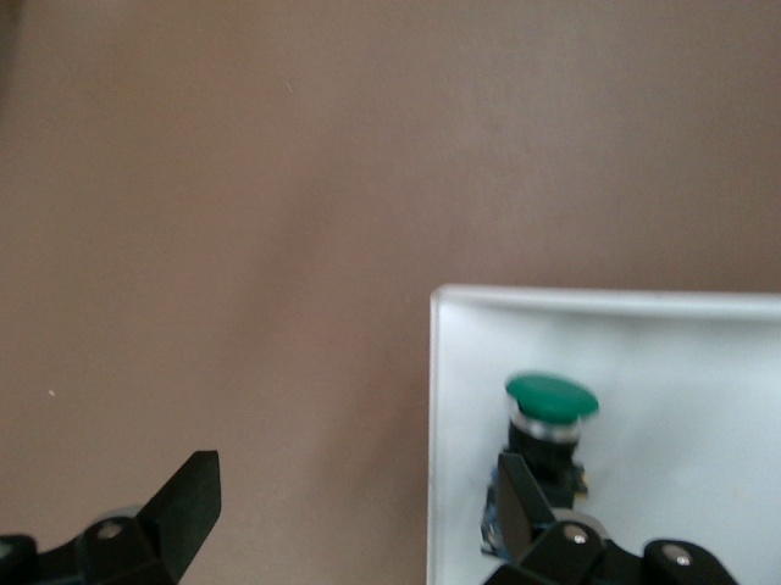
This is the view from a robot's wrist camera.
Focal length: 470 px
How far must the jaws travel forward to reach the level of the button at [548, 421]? 0.041 m
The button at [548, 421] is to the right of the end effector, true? yes
